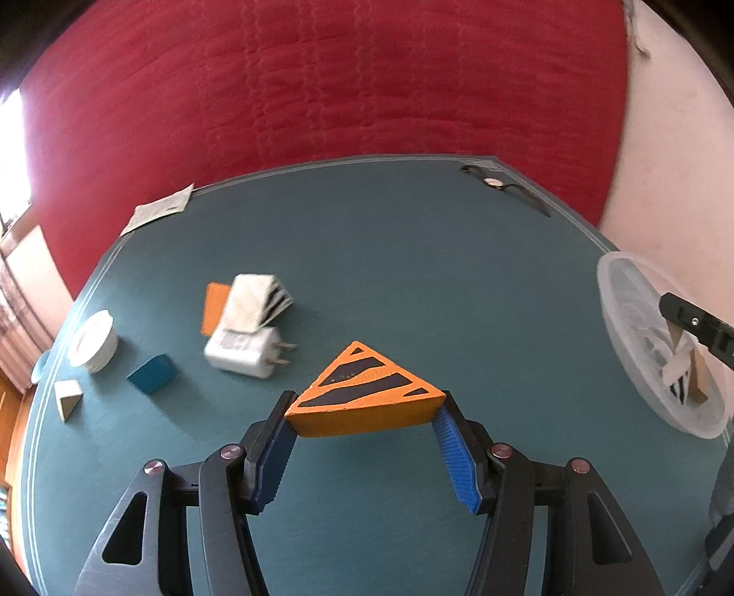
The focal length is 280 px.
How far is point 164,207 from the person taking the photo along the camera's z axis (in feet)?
1.229

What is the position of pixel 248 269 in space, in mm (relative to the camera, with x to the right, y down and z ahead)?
(-113, -50, 247)

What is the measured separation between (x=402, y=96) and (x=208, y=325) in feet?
1.665

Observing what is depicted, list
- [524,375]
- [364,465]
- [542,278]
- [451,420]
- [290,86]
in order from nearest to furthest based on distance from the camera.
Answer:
[451,420], [364,465], [524,375], [542,278], [290,86]

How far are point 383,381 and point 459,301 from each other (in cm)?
13.3

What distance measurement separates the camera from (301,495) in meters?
0.122

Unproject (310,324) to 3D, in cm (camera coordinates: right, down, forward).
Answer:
(-4.1, 0.2, 19.9)

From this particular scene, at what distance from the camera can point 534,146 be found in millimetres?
482

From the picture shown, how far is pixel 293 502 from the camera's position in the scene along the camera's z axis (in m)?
0.120

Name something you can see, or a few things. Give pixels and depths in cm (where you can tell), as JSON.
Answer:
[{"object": "teal-covered bench", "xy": [412, 274], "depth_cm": 23.4}, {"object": "flat orange tile", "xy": [214, 304], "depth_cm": 18.8}, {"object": "dark strap", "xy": [524, 192], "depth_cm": 33.9}, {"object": "pale wooden wedge", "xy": [67, 398]}, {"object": "white plug adapter", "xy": [243, 350], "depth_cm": 15.8}, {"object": "red quilted backdrop", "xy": [343, 91], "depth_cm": 38.2}]

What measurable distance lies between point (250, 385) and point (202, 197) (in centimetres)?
39.5

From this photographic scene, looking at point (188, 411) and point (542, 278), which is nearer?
point (188, 411)

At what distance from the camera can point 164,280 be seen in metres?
0.245

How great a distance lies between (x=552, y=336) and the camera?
0.605ft

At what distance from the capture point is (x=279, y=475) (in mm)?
82

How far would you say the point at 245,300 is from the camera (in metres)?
0.171

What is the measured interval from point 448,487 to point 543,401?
0.271 feet
